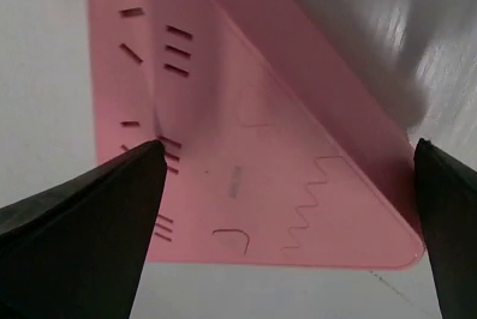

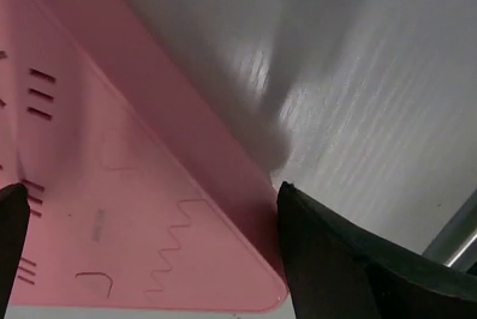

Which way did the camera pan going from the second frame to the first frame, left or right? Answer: left
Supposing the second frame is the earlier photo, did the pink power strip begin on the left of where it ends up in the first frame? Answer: yes
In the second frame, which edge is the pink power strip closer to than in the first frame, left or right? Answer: left
